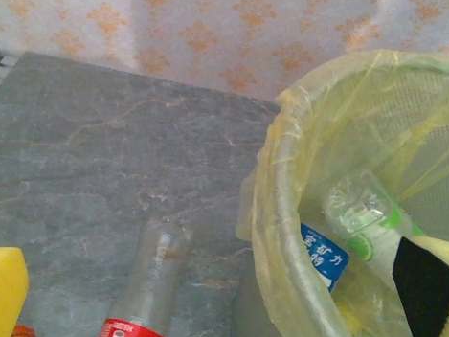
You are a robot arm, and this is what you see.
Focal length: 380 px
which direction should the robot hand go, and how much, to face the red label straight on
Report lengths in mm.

Left 78 millimetres, then down 246 millimetres.

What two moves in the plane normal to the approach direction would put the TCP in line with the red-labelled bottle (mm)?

Left 64 millimetres, then down 245 millimetres.

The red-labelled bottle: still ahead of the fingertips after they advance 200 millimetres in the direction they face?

No.

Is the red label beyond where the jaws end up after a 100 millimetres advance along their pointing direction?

Yes.

